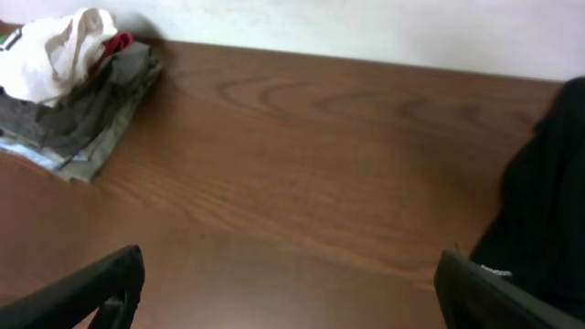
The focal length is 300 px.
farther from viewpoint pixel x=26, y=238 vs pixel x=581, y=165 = Pixel x=26, y=238.
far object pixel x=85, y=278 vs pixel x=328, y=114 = Pixel x=328, y=114.
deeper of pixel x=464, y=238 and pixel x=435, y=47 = Pixel x=435, y=47.
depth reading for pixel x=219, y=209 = 46 cm.
